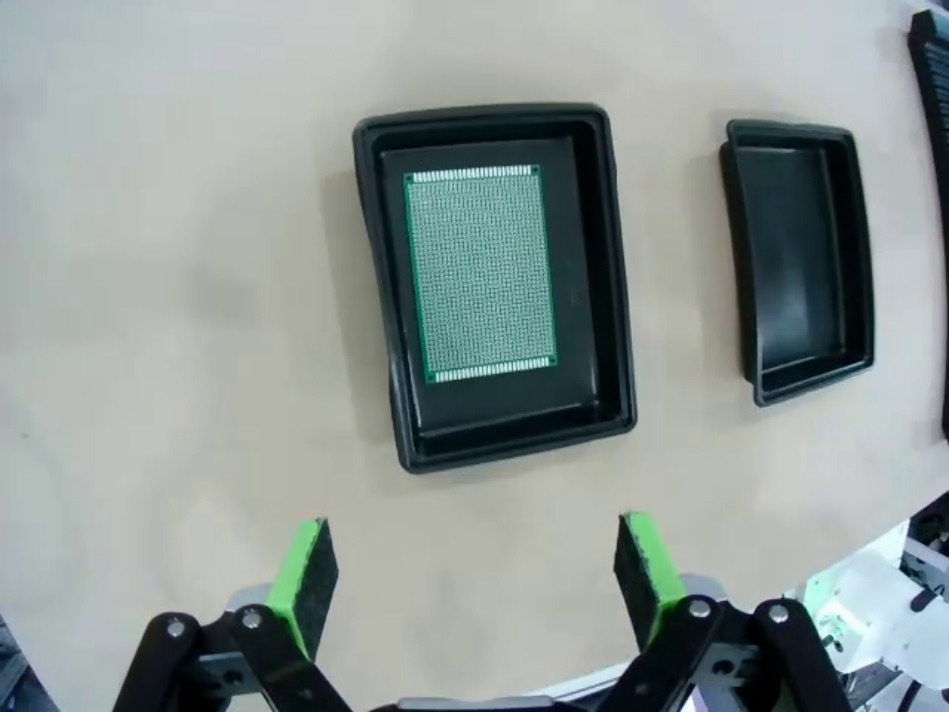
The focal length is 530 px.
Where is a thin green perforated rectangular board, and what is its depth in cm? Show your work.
Pixel: (479, 248)
Edges: (471, 168), (492, 374)
Apparent size = sqrt((492 - 471)^2 + (374 - 168)^2) = 207 px
Physical size ≈ 12.0 cm
Depth = focal length * physical size / apparent size = 530 * 12.0 / 207 = 30.7 cm
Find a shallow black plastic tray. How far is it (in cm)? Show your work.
Pixel: (469, 422)
Edges: (476, 107), (525, 452)
Apparent size = sqrt((525 - 476)^2 + (452 - 107)^2) = 348 px
Physical size ≈ 18.8 cm
Depth = focal length * physical size / apparent size = 530 * 18.8 / 348 = 28.6 cm
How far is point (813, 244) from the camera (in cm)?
34.3
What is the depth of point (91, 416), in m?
0.267
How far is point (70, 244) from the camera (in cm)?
24.8
